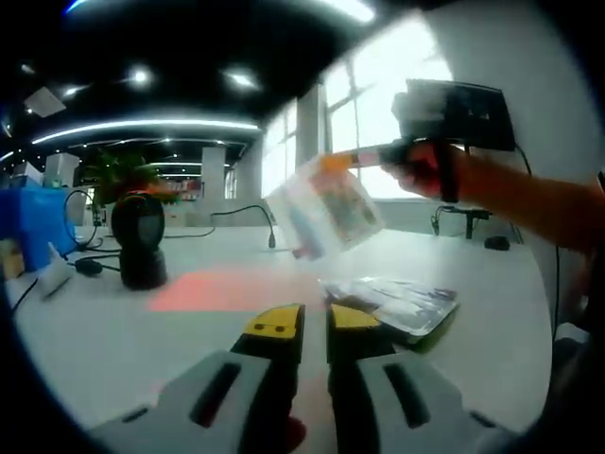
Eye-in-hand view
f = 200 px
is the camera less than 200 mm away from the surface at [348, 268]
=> No
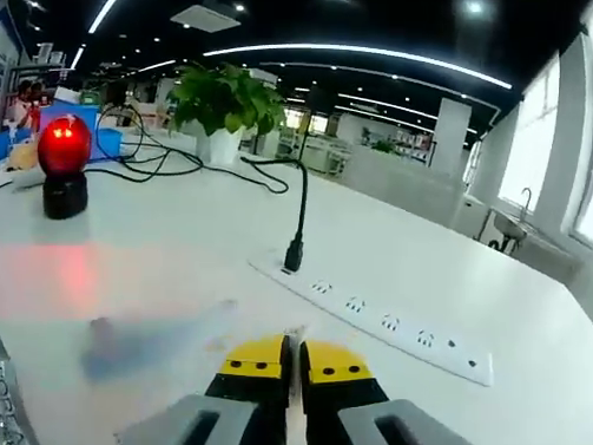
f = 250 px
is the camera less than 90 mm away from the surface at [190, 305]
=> No
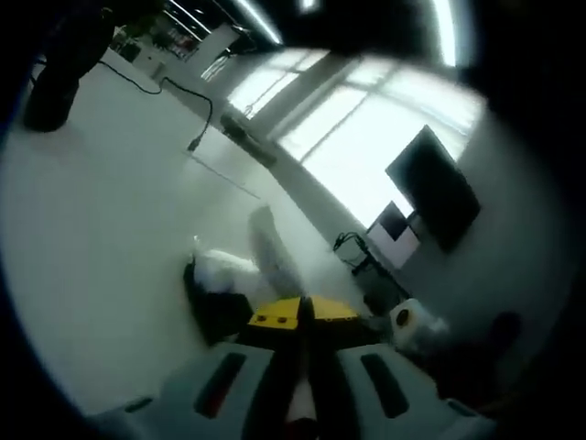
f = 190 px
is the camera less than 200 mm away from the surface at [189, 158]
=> No
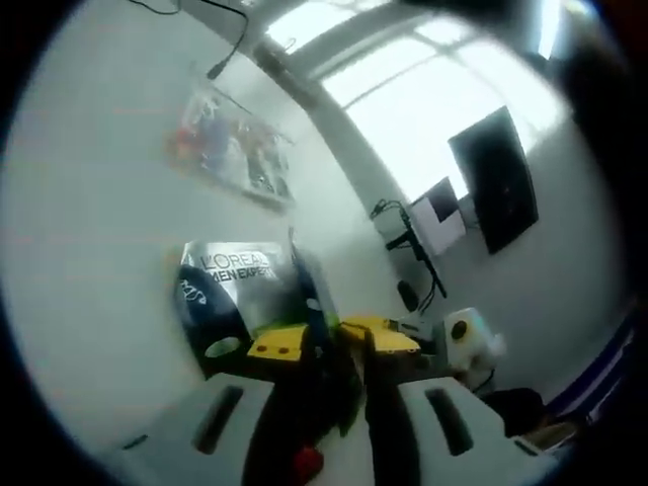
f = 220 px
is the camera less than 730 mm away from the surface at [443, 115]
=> No
